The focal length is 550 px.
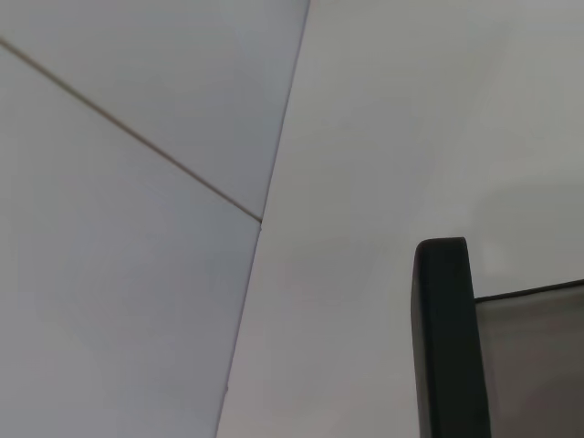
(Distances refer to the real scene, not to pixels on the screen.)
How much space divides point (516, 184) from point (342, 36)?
250 mm

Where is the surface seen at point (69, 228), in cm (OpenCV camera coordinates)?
(-12.8, 0.4, 33.2)

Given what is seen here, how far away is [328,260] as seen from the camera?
15.98 inches

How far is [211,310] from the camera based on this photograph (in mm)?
411

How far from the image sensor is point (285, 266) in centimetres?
43.1

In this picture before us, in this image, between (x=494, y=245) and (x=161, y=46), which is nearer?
(x=494, y=245)

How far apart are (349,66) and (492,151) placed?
178 millimetres

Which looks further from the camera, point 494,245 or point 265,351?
point 265,351

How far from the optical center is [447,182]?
371 mm

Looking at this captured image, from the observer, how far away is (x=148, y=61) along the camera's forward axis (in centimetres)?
39.5

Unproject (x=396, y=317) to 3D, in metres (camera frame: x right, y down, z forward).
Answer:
(0.069, 0.060, 0.349)

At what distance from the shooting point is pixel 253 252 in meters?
0.45

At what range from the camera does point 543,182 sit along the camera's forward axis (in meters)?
0.33

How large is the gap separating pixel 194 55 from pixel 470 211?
235 mm

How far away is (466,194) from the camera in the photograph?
358mm

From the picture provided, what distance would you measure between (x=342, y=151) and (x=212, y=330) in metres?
0.17

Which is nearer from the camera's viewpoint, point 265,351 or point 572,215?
point 572,215

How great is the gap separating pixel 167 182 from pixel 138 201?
29mm

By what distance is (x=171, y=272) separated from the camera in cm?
38.8

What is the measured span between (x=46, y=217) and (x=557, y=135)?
305mm

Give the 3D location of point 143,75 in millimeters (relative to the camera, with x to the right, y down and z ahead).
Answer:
(-99, -102, 389)
